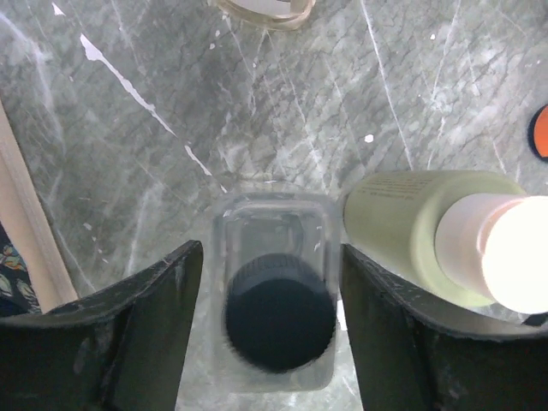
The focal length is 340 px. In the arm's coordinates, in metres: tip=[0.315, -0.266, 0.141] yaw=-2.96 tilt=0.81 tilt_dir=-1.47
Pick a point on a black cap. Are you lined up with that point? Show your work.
Black cap: pixel (278, 312)
Where the gripper would land if it went straight down: (275, 250)
Offset right in the picture ≈ -0.003 m
Offset up in the picture ≈ -0.009 m
Picture right, in the arm's axes = (cos(yaw), sin(yaw)) = (cos(-2.96), sin(-2.96)) = (-0.984, -0.181)
Picture up, in the arm's axes = (-sin(yaw), cos(yaw)) = (0.181, -0.984)
Move = offset right × picture right + offset up × picture up = -0.003 × (-0.984, -0.181) + (-0.009) × (0.181, -0.984) = (0.001, 0.009) m
Target = tip + move = (0.315, -0.266) + (0.001, 0.009) = (0.316, -0.257) m
Distance to move = √(0.001² + 0.009²) = 0.009 m
Lined up (within 0.02 m)? 0.009 < 0.02, so yes
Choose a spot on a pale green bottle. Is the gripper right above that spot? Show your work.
Pale green bottle: pixel (411, 231)
Where the gripper would land if it went straight down: (275, 250)
Offset right in the picture ≈ 0.068 m
Offset up in the picture ≈ 0.007 m
Picture right, in the arm's axes = (cos(yaw), sin(yaw)) = (cos(-2.96), sin(-2.96)) = (-0.984, -0.181)
Picture up, in the arm's axes = (-sin(yaw), cos(yaw)) = (0.181, -0.984)
Move = offset right × picture right + offset up × picture up = 0.068 × (-0.984, -0.181) + 0.007 × (0.181, -0.984) = (-0.066, -0.019) m
Target = tip + move = (0.315, -0.266) + (-0.066, -0.019) = (0.249, -0.285) m
Distance to move = √((-0.066)² + (-0.019)²) = 0.069 m
Lined up (within 0.02 m)? 0.069 ≥ 0.02, so no
